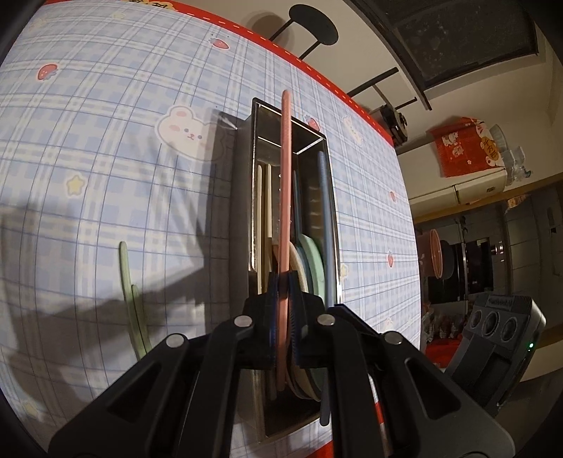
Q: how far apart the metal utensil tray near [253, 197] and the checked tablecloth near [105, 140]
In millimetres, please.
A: 127 mm
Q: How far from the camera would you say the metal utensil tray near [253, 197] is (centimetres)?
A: 14.5 cm
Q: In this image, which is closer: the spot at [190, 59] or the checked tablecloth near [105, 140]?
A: The checked tablecloth near [105, 140]
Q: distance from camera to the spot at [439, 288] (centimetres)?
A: 260.1 cm
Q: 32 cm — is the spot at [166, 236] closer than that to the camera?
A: Yes
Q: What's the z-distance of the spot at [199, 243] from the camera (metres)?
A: 0.154 m
